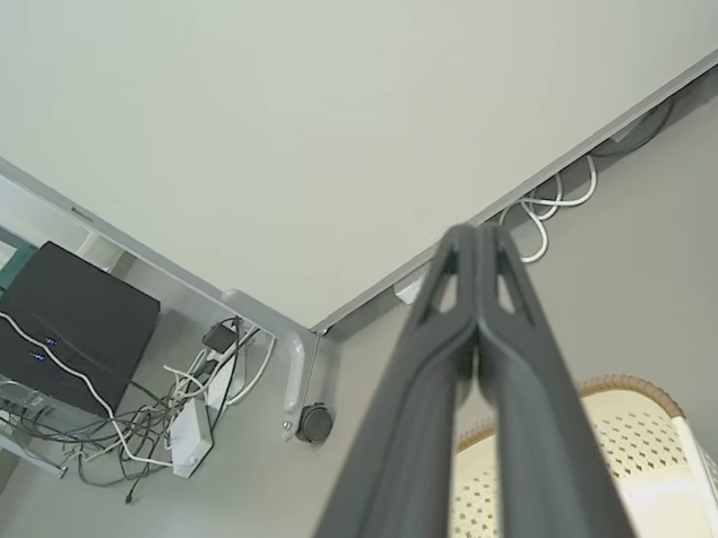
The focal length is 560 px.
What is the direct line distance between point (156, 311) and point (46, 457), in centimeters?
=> 61.1 centimeters
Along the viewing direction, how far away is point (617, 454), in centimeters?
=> 47.5 centimeters
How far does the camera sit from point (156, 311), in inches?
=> 97.6 inches
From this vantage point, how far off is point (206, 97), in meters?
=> 0.774 meters
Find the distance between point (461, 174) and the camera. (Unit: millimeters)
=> 818 millimeters
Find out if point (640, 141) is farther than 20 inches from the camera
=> yes
